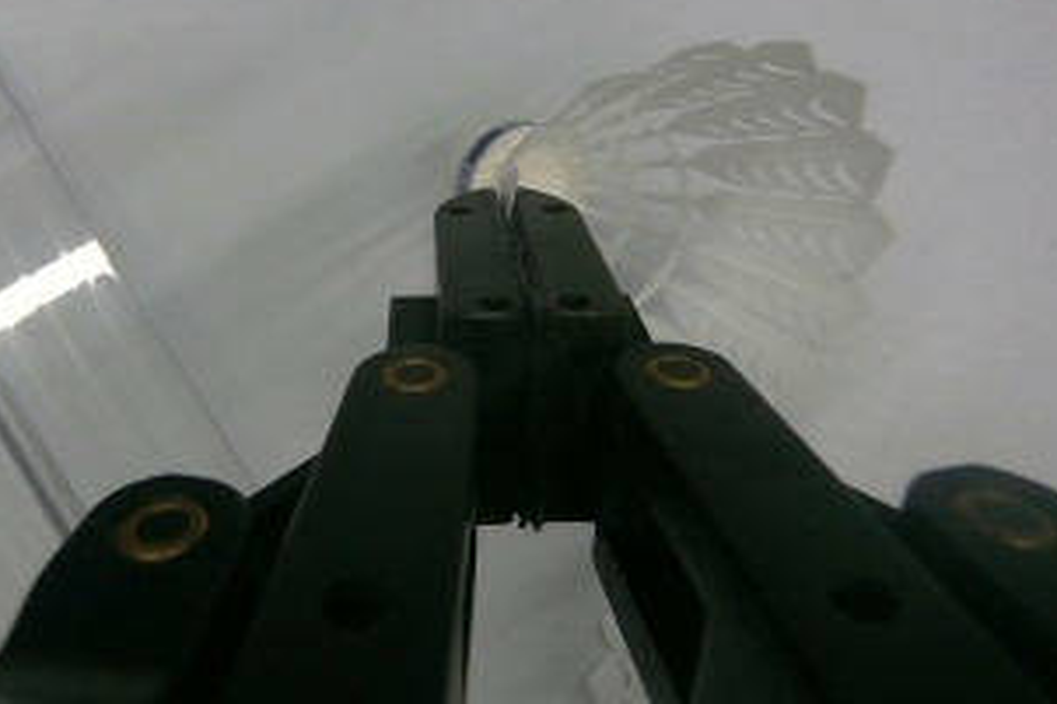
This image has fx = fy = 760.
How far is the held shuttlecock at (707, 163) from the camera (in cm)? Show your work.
Real size ≈ 7.5 cm
Edges: (603, 77), (862, 292)
Apparent size = √((862 - 603)² + (292 - 77)²) = 337 px
Depth = focal length · real size / apparent size = 760 · 7.5 / 337 = 16.9 cm
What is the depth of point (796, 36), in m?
0.177
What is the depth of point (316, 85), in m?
0.177
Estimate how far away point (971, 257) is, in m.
0.170
